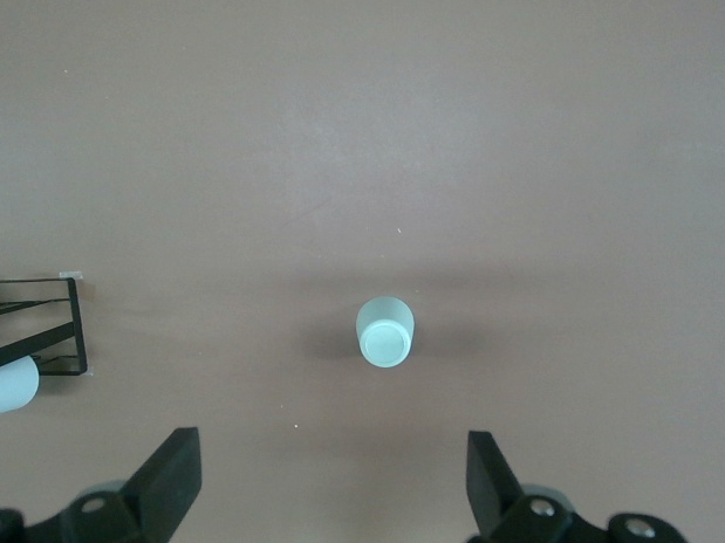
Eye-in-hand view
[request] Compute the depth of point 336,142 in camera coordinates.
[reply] 553 millimetres
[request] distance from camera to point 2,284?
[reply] 599 millimetres
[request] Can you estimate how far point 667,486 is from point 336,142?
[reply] 639 millimetres
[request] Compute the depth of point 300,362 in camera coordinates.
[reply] 601 millimetres
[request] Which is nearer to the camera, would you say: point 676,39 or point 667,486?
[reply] point 676,39
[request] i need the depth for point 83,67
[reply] 552 millimetres
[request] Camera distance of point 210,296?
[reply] 591 millimetres
